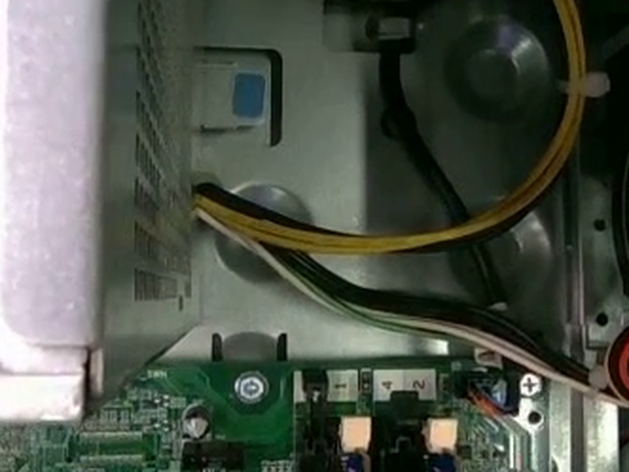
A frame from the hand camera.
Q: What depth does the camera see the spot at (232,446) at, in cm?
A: Somewhere near 18.3cm.
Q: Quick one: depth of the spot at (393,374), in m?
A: It's roughly 0.192m from the lens.
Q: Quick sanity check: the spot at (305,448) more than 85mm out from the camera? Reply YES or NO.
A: YES
